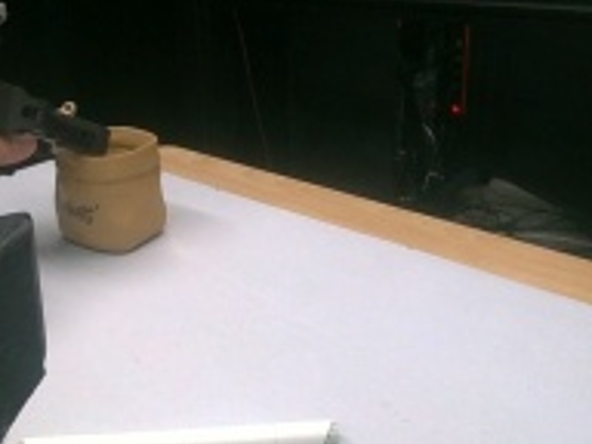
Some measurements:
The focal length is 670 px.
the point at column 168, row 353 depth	38.2 centimetres.
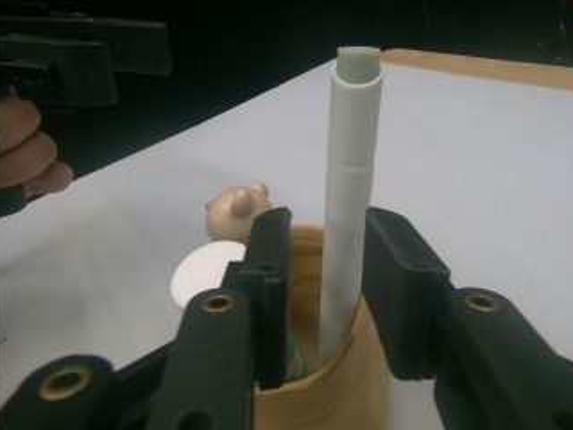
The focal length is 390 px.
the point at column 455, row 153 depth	32.1 centimetres.
